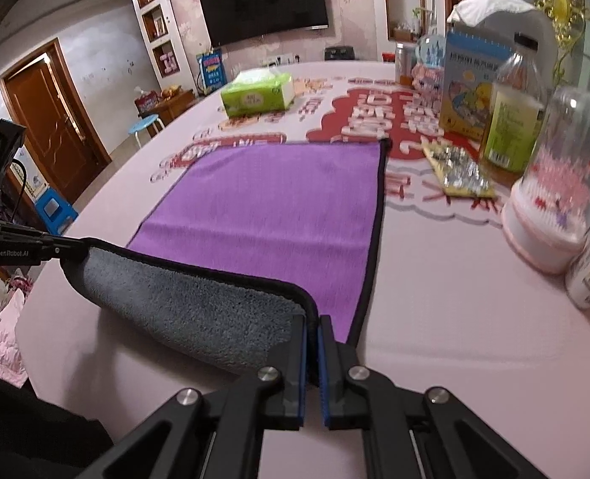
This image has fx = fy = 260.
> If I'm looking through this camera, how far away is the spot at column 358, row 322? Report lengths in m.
0.179 meters.
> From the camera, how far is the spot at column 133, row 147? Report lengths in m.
2.815 meters.
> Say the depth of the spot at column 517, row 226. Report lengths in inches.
7.2 inches.
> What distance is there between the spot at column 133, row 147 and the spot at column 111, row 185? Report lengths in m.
3.161 meters.
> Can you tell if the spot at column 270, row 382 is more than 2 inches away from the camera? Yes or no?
Yes.
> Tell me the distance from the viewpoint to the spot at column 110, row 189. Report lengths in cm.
43.4 centimeters.
